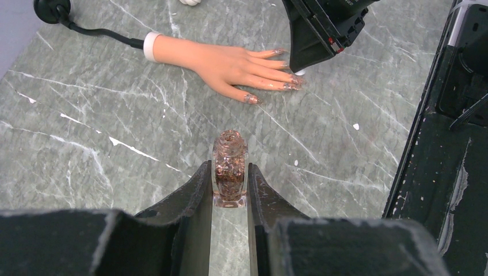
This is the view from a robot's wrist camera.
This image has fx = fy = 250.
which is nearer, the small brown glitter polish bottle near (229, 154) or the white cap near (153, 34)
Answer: the small brown glitter polish bottle
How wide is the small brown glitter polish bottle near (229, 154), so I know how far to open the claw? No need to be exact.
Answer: approx. 19mm
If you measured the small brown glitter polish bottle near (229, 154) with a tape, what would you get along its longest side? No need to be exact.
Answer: approx. 46mm
